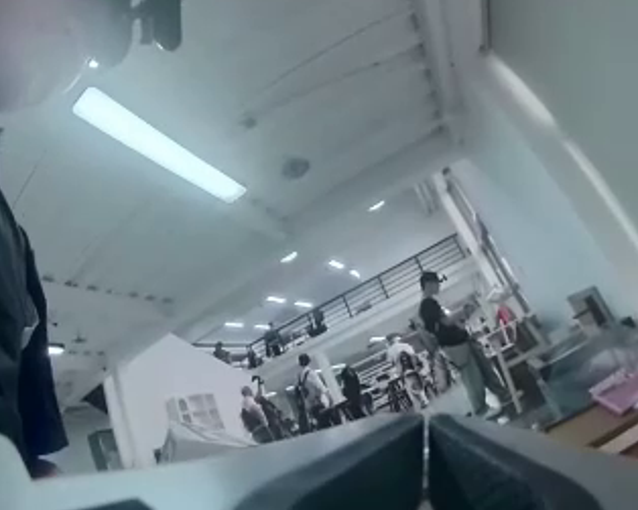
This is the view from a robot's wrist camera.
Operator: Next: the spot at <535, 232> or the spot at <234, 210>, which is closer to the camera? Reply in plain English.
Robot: Of the spot at <535, 232> and the spot at <234, 210>, nearest the camera position is the spot at <535, 232>.
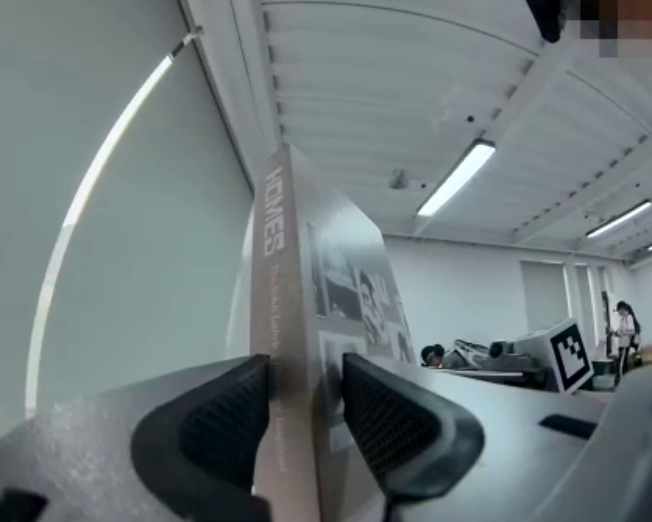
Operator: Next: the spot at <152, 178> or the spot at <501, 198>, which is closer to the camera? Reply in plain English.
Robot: Of the spot at <152, 178> and the spot at <501, 198>, nearest the camera position is the spot at <152, 178>.
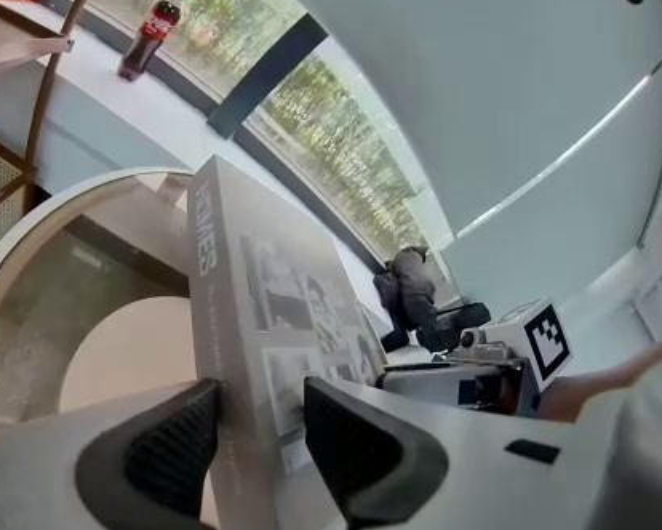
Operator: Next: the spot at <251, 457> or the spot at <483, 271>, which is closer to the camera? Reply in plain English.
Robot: Of the spot at <251, 457> and the spot at <483, 271>, nearest the camera position is the spot at <251, 457>.
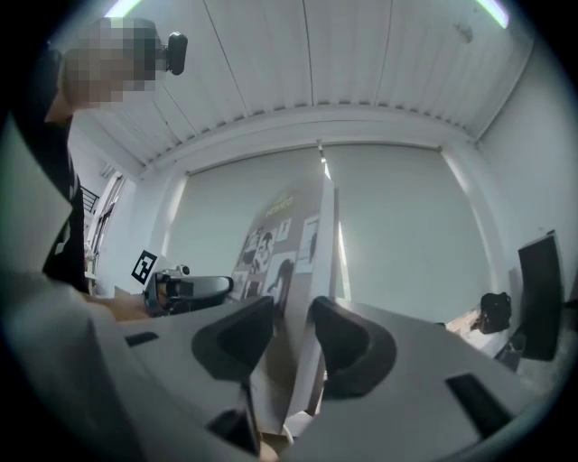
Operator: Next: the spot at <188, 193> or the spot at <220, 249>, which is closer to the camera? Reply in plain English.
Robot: Of the spot at <188, 193> and the spot at <220, 249>, nearest the camera position is the spot at <220, 249>.
